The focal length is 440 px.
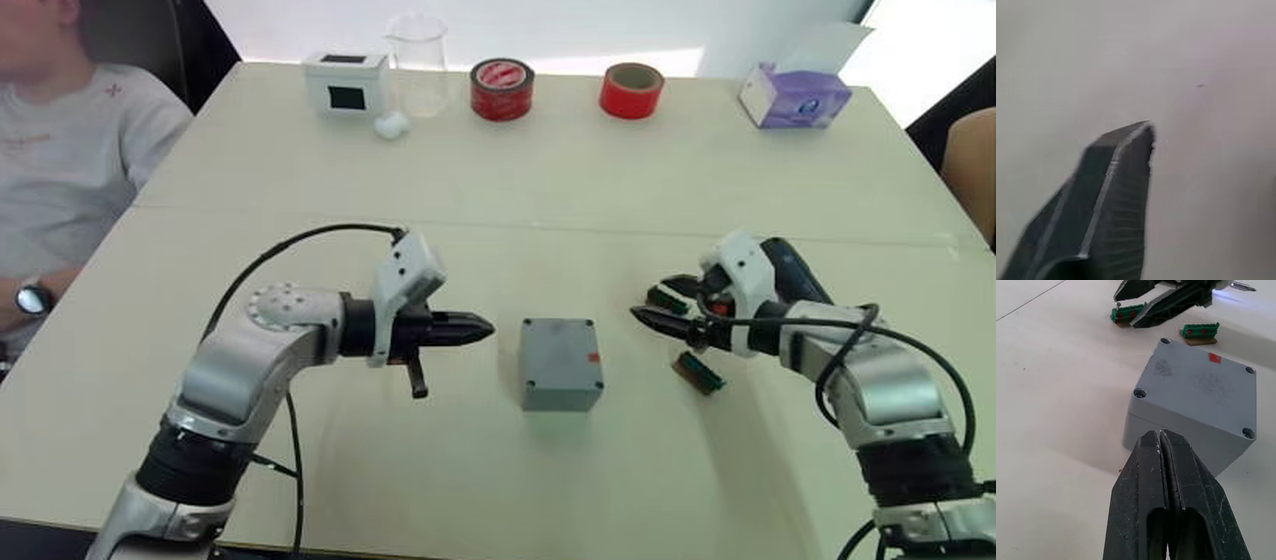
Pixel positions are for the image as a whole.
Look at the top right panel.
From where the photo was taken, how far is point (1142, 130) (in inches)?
3.94

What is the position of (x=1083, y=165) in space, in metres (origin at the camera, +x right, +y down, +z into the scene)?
(-0.008, 0.004, 0.076)

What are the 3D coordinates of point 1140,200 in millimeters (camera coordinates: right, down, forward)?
(1, 12, 92)

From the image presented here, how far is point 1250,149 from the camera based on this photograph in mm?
129

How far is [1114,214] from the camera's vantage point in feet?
0.237

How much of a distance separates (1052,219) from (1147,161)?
0.126ft

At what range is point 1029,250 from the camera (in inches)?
2.64

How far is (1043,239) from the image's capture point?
67 millimetres

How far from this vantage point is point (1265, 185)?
124mm

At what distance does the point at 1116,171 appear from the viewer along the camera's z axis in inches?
2.94

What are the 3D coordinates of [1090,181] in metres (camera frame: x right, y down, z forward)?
(-0.007, 0.006, 0.073)

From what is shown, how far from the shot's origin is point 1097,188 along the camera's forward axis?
0.233 ft

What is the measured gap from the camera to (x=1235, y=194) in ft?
0.403
